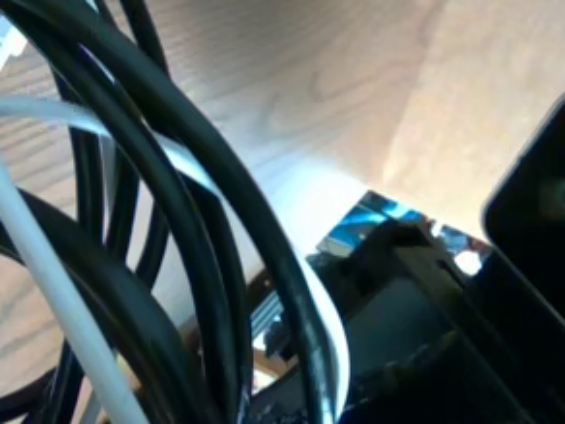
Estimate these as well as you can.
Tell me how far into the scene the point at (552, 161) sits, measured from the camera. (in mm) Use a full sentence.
The estimated depth of the point at (552, 161) from the camera is 122mm.
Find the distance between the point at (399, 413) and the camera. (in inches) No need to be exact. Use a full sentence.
The distance between the lens and the point at (399, 413) is 6in.
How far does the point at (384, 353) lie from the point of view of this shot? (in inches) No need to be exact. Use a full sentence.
The point at (384, 353) has a depth from the camera of 6in.
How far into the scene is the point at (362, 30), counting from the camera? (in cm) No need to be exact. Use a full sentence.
From the viewpoint of this photo, the point at (362, 30) is 54cm away.
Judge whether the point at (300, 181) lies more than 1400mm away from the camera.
No
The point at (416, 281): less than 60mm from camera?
No
